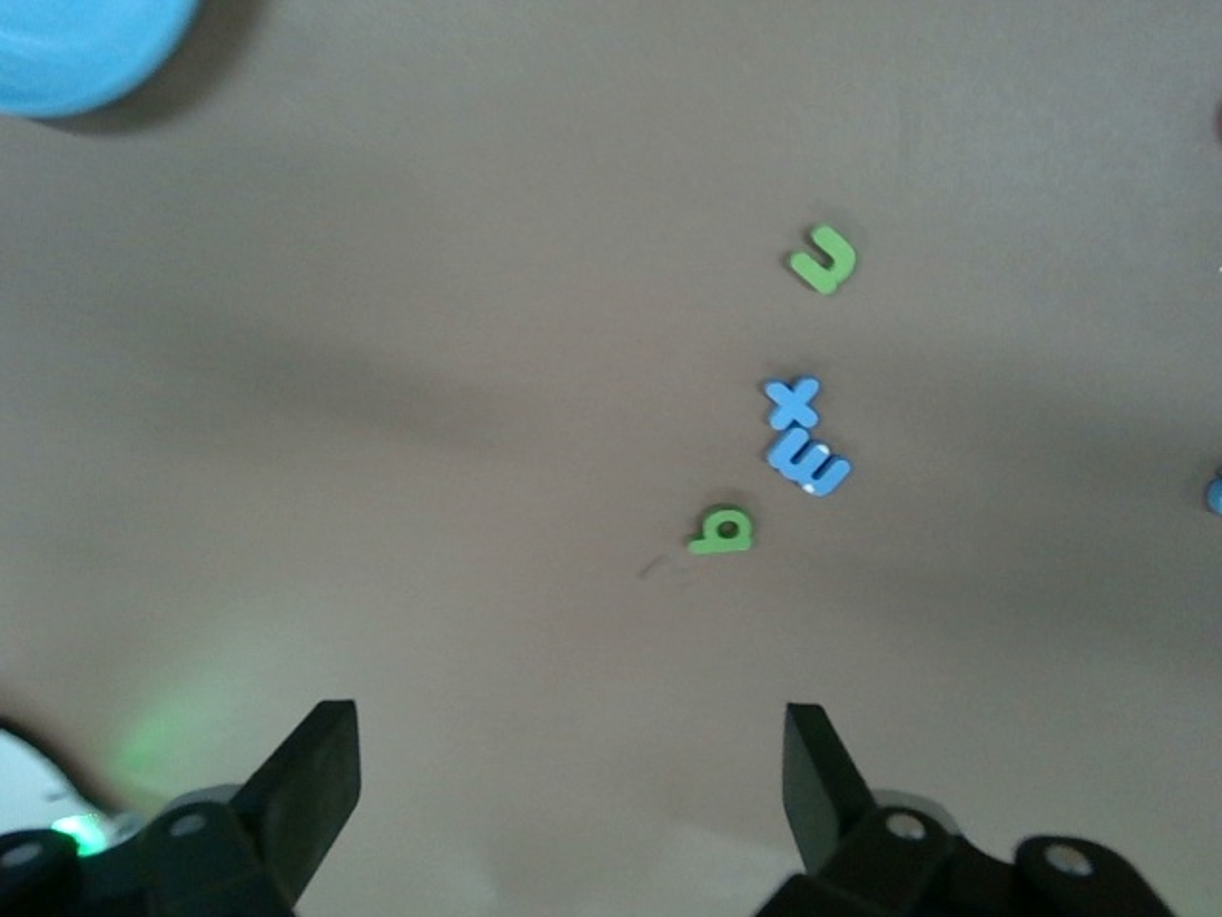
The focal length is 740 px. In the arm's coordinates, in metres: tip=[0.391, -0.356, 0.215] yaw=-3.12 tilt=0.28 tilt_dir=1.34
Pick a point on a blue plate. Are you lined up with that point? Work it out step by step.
Blue plate: pixel (73, 56)
Spot straight below the gripper: (627, 430)
Offset right in the image ≈ -0.235 m
Offset up in the image ≈ 0.174 m
Image right, in the arm's axes = (cos(yaw), sin(yaw)) = (cos(-3.12), sin(-3.12)) = (-1.000, -0.022)
Image up, in the arm's axes = (-sin(yaw), cos(yaw)) = (0.022, -1.000)
Move = offset right × image right + offset up × image up = -0.235 × (-1.000, -0.022) + 0.174 × (0.022, -1.000) = (0.239, -0.169) m
Goal = tip + move = (0.391, -0.356) + (0.239, -0.169) = (0.630, -0.525) m
Distance to move = √(0.239² + (-0.169)²) = 0.293 m
Lined up (within 0.02 m)? 0.293 ≥ 0.02, so no
